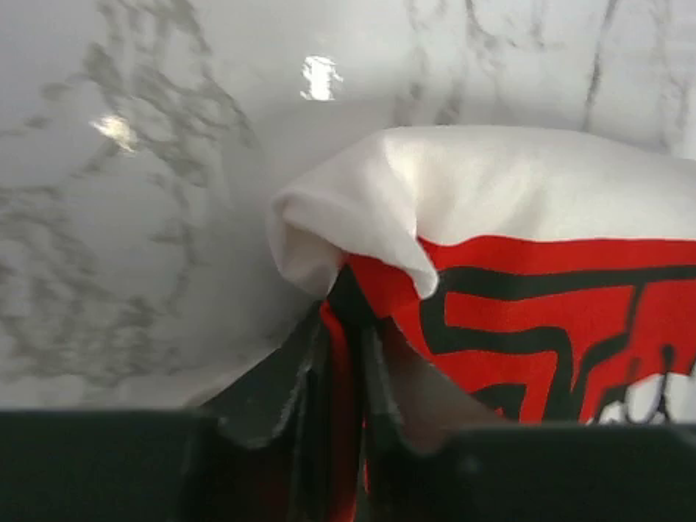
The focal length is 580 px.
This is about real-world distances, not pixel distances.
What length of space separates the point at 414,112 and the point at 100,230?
8.1 centimetres

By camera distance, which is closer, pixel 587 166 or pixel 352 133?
pixel 352 133

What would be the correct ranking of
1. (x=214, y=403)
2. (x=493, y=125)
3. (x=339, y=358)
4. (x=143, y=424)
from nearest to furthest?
(x=143, y=424)
(x=214, y=403)
(x=339, y=358)
(x=493, y=125)

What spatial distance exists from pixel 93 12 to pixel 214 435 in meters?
0.084

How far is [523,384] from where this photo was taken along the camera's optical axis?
20.4cm

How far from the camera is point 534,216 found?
0.168 meters

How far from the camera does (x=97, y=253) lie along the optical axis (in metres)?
0.110

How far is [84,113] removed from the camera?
3.89 inches

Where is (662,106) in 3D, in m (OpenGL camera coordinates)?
(0.127, 0.062, -0.228)

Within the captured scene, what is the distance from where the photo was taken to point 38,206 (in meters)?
0.100

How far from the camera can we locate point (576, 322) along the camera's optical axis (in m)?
0.206

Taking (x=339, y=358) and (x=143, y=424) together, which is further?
(x=339, y=358)

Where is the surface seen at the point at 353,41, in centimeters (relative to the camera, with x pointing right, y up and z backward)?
(0.1, 4.9, -12.7)

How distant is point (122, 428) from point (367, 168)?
0.331 ft

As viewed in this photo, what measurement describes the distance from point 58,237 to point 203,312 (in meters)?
0.036

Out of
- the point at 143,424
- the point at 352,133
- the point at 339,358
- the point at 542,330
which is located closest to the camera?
the point at 143,424

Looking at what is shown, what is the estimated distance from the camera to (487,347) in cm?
18.5

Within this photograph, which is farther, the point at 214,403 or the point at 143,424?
the point at 214,403

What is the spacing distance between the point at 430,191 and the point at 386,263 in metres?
0.027

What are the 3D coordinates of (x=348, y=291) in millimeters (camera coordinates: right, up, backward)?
(0, -7, -126)

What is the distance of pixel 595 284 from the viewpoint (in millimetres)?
201

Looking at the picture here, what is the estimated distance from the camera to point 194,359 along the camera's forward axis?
0.133 metres

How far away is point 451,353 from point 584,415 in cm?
9.9
